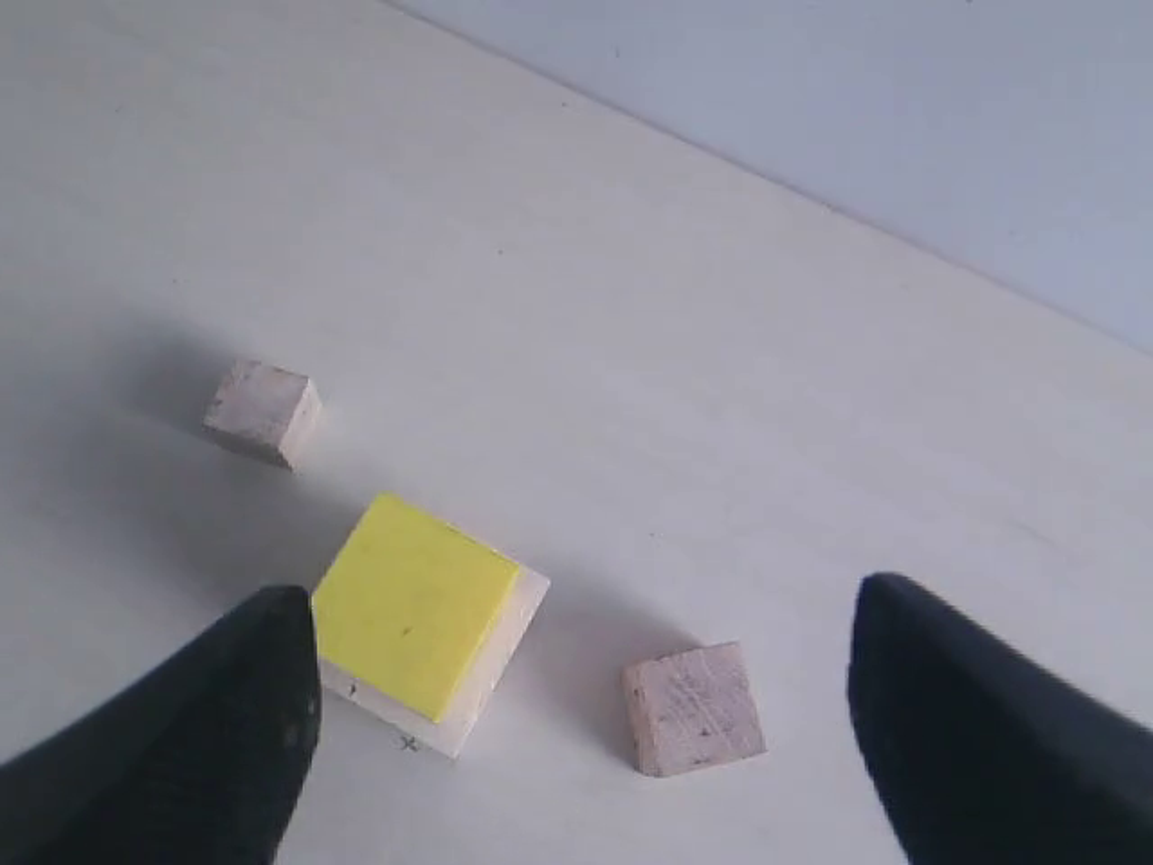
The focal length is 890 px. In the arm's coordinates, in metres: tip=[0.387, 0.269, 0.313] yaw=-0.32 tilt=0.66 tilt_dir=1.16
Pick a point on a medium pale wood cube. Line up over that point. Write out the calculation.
Medium pale wood cube: at (694, 719)
Going straight down, the gripper lands at: (511, 663)
Gap right in the image ≈ 0.080 m
Gap up in the image ≈ -0.022 m
Image right, in the arm's axes = (cos(yaw), sin(yaw)) = (cos(-0.32), sin(-0.32)) = (0.949, -0.315)
Image up, in the arm's axes = (-sin(yaw), cos(yaw)) = (0.315, 0.949)
Move = gap right * image right + gap up * image up = 0.080 * (0.949, -0.315) + (-0.022) * (0.315, 0.949) = (0.069, -0.046) m
Target = tip + move = (0.387, 0.269) + (0.069, -0.046) = (0.456, 0.223) m
Distance to move = sqrt(0.069^2 + (-0.046)^2) = 0.083 m
Already lined up (within 0.02 m)? 0.083 >= 0.02, so no
